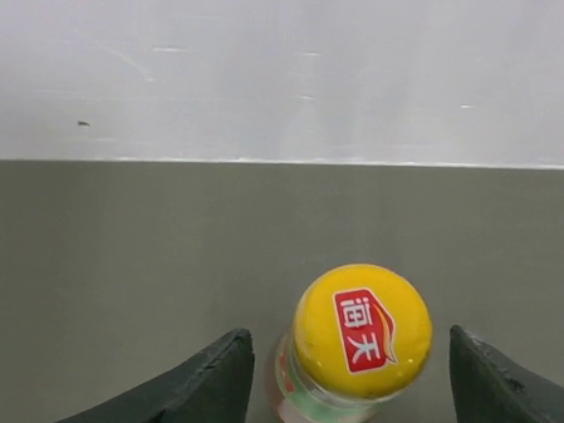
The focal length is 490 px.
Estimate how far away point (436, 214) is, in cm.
33.6
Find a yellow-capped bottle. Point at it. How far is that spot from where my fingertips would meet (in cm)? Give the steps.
Where the fingertips would meet: pixel (348, 340), depth ~ 14.9 cm
Yellow-capped bottle: pixel (354, 348), depth ~ 11.1 cm
Forward = object depth - fingertip depth = 11.1 - 14.9 = -3.8 cm
Right of the fingertips ~ 0.1 cm
Down from the fingertips ~ -0.3 cm
Distance = sqrt(forward**2 + right**2 + down**2) = sqrt((-3.8)**2 + 0.1**2 + (-0.3)**2) = 3.8 cm
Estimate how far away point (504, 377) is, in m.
0.103
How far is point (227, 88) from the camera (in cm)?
26.4
